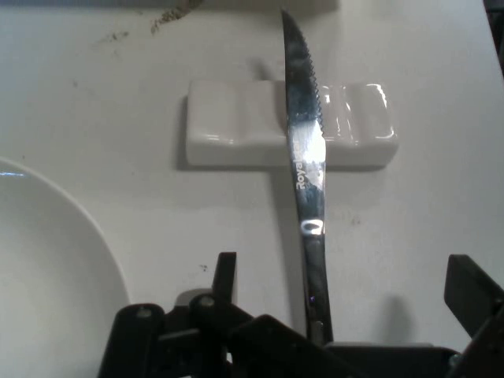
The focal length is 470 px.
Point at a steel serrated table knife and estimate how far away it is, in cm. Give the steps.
Location: (305, 172)
Opposite edges: (292, 178), (324, 175)
Size in the image = √((324 - 292)² + (178 - 175)²) = 32 px
Actual size ≈ 1.5 cm
Depth = focal length · actual size / size in the image = 470 · 1.5 / 32 = 22.0 cm
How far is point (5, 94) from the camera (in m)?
0.239
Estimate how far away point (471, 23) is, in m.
0.290
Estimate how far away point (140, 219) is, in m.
0.219
